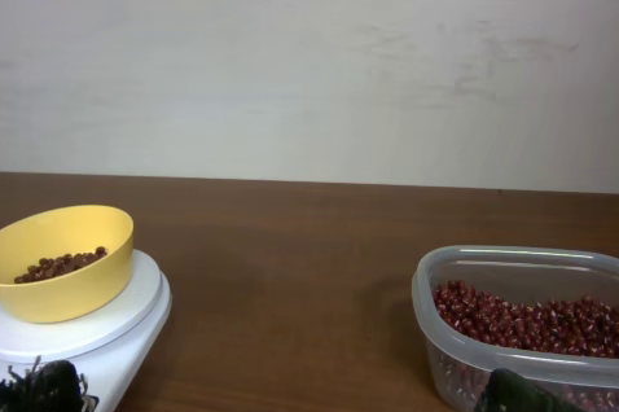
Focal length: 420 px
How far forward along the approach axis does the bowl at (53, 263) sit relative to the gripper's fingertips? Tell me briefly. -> Roughly 24.8 cm ahead of the tips.
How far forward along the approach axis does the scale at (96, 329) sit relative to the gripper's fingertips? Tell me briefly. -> Roughly 17.7 cm ahead of the tips.
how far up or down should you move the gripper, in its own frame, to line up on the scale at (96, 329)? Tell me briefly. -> The gripper should go 12.2 cm down.
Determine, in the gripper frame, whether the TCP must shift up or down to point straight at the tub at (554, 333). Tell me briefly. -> It's down.
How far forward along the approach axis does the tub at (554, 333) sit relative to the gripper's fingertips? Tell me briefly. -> Roughly 16.9 cm ahead of the tips.
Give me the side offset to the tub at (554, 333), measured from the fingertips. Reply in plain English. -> 19.0 cm to the right to line up with the tub at (554, 333).
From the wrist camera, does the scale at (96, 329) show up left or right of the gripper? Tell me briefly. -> It's left for the scale at (96, 329).
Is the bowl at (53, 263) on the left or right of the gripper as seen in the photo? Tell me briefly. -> Going by the photo, left.
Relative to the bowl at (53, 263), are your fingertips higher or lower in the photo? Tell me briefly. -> The fingertips are lower in the photo.
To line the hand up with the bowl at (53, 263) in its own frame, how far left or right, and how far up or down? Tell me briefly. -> It's 20.4 cm to the left and 10.6 cm down.
